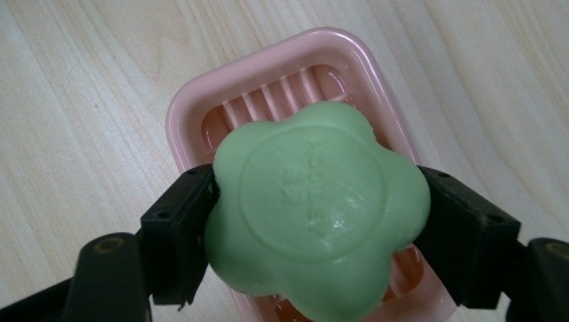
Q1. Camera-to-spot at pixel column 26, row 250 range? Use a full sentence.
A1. Along the camera's viewing axis, the spot at pixel column 26, row 250 is 5.6 inches out.

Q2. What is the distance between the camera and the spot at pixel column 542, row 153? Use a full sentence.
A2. The distance between the lens and the spot at pixel column 542, row 153 is 5.6 inches.

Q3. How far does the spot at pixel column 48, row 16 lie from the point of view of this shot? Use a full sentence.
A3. The z-distance from the camera to the spot at pixel column 48, row 16 is 5.7 inches.

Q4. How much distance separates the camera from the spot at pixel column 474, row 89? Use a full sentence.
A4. The distance from the camera to the spot at pixel column 474, row 89 is 5.6 inches.

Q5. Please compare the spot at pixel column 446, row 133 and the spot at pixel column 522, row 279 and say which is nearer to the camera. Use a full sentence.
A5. Of the spot at pixel column 446, row 133 and the spot at pixel column 522, row 279, nearest the camera position is the spot at pixel column 522, row 279.

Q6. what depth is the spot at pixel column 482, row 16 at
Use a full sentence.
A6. The spot at pixel column 482, row 16 has a depth from the camera of 5.6 inches.

